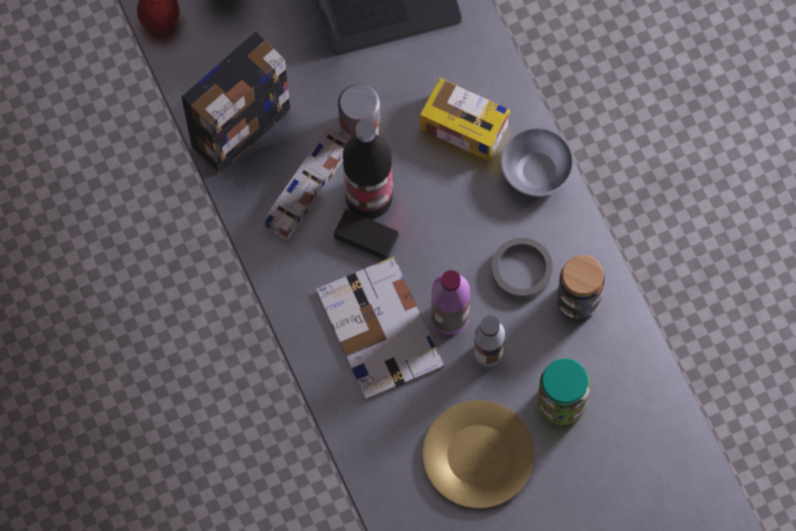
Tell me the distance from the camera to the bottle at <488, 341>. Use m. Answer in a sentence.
From the look of it, the bottle at <488, 341> is 4.59 meters from the camera.

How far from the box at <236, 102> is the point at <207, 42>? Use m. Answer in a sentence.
The distance from the point at <207, 42> to the box at <236, 102> is 0.29 meters.

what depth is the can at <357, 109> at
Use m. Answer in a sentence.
Looking through the camera, the can at <357, 109> is about 4.71 meters away.

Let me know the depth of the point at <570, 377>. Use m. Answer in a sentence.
The distance between the camera and the point at <570, 377> comes out to 4.57 meters.

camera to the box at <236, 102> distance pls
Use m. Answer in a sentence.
In camera coordinates, the box at <236, 102> has a depth of 4.61 meters.

